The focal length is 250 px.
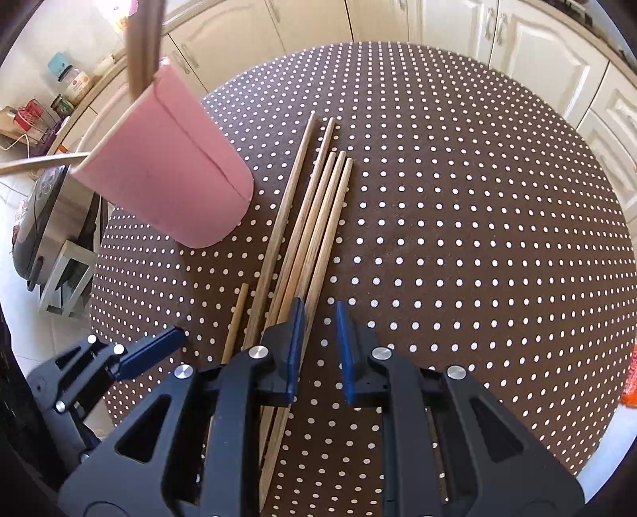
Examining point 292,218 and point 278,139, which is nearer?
point 292,218

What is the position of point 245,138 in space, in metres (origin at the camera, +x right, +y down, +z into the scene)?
(-0.064, -0.094, 0.190)

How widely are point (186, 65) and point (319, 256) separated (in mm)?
1061

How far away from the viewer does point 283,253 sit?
151 mm

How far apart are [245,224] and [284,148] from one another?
0.067m

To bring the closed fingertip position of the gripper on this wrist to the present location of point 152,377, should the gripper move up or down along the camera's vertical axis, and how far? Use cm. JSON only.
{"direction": "down", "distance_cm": 6.7}

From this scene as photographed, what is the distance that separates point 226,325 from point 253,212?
7.9cm

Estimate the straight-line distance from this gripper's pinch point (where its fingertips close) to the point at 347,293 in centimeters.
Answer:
1.9

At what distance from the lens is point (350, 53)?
0.211 metres

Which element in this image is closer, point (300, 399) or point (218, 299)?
point (300, 399)

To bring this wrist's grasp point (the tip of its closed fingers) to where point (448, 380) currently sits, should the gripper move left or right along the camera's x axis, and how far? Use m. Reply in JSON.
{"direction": "right", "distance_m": 0.039}

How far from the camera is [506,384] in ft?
0.312

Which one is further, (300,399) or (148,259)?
(148,259)

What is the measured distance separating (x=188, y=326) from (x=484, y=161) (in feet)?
0.787

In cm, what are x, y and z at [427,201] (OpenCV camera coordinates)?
(6.8, -2.8, 14.1)

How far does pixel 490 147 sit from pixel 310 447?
9.35 inches

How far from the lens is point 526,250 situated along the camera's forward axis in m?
0.113

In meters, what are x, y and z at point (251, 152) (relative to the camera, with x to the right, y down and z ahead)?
(-0.056, -0.076, 0.183)

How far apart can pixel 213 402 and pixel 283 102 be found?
229 millimetres

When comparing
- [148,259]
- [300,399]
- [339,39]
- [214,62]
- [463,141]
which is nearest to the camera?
[300,399]

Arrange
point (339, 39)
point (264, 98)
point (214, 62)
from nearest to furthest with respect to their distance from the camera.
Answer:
point (264, 98) < point (214, 62) < point (339, 39)

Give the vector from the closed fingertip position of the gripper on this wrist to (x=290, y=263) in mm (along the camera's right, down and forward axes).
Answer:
(-19, -26, 17)

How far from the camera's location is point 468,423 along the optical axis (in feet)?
0.137

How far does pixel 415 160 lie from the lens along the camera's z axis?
0.151 meters

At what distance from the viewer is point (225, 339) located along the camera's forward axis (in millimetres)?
138

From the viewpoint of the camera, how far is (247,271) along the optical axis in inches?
5.92

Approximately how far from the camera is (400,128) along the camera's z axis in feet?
0.531
